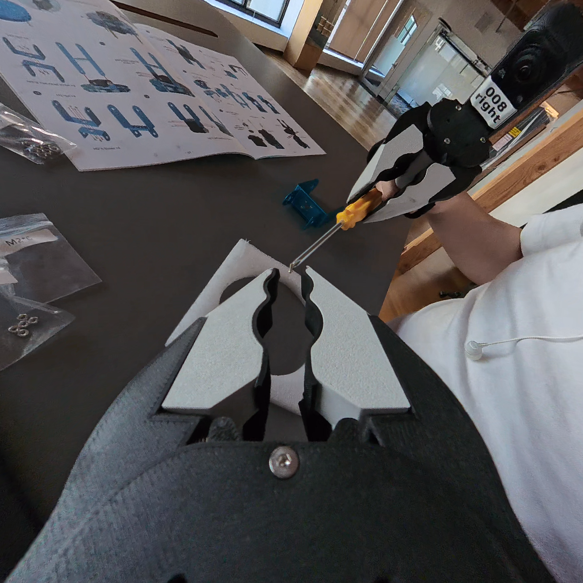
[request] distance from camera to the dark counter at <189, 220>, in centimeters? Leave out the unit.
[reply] 22.4
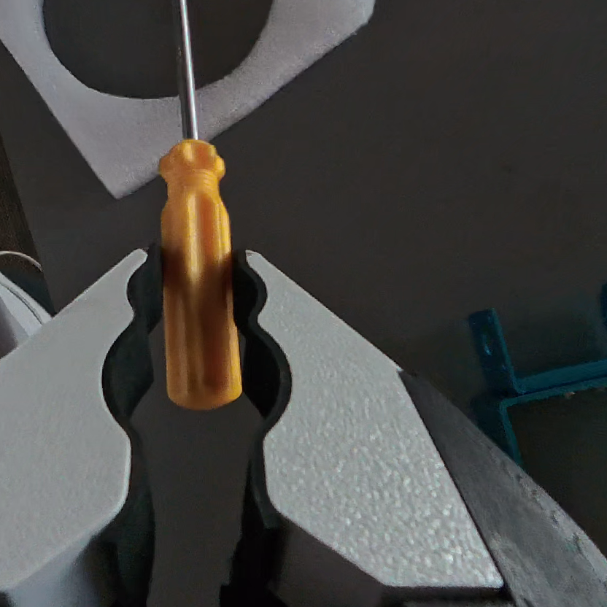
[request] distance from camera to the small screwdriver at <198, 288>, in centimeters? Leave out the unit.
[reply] 13.5
